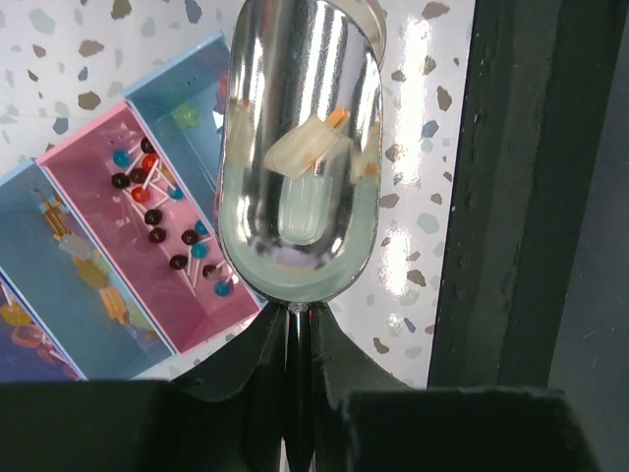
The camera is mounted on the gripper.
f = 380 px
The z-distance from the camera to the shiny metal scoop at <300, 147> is 122 mm.
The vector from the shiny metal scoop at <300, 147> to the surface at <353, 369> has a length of 71 mm.
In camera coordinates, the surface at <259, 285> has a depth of 123 mm.
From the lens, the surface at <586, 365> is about 353 mm away.
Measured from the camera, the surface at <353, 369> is 83 mm away.
